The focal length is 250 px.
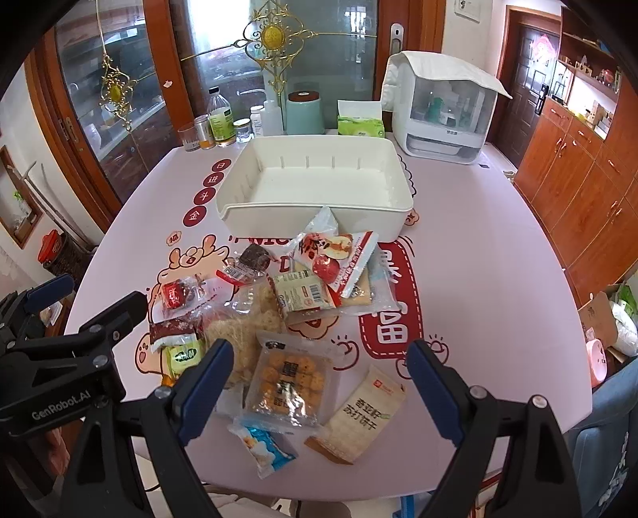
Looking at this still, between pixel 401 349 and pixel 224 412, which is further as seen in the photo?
pixel 401 349

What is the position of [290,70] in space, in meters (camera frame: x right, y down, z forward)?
(-0.088, -0.603, 0.529)

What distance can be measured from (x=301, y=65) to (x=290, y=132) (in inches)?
8.92

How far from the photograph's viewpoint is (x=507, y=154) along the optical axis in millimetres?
2041

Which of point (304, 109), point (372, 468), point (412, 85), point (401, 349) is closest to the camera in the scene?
point (372, 468)

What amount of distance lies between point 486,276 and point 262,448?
0.432 m

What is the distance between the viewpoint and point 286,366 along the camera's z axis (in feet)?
0.829

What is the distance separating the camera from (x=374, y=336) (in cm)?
31.6

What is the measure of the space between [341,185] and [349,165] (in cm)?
6.9

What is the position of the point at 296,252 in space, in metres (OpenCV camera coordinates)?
(-0.032, -0.030, 0.336)

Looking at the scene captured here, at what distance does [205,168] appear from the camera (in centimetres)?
57.0

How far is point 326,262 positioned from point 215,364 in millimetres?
228

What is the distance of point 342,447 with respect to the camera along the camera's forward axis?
0.744 ft

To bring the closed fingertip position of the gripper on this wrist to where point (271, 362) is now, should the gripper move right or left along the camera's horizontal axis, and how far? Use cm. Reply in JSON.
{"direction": "left", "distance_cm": 5.6}

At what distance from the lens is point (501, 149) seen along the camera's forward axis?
6.950 ft

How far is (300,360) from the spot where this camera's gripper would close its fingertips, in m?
0.144

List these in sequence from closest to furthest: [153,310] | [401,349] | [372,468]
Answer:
[372,468], [401,349], [153,310]

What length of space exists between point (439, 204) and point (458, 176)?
0.166m

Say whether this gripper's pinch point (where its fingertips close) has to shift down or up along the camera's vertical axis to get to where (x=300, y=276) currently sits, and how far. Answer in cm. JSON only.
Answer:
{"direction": "up", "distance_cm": 3.4}

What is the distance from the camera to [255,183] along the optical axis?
50.2cm

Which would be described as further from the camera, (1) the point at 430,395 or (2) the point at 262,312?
(2) the point at 262,312

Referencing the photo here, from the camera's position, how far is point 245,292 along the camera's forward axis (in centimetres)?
32.7

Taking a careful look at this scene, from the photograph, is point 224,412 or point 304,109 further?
point 304,109

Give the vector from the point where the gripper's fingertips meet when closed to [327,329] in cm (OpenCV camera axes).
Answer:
(0.9, 3.8, 19.5)

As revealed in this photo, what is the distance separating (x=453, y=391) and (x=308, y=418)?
20.4 cm

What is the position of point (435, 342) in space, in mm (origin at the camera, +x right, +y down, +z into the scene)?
(162, 96, 305)

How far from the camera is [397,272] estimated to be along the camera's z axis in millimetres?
370
